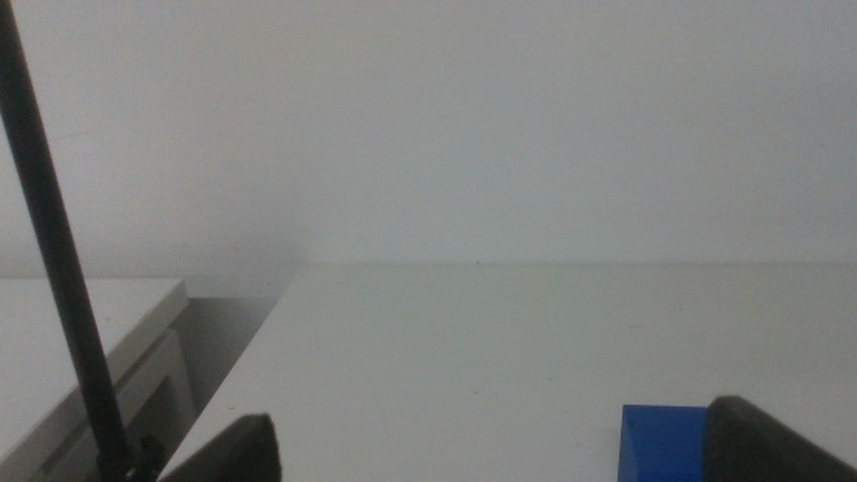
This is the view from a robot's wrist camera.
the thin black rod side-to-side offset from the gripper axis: left: 26 cm
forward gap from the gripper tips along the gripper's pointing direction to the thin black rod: 30 cm
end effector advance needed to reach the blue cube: 18 cm
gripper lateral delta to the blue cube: right: 8 cm
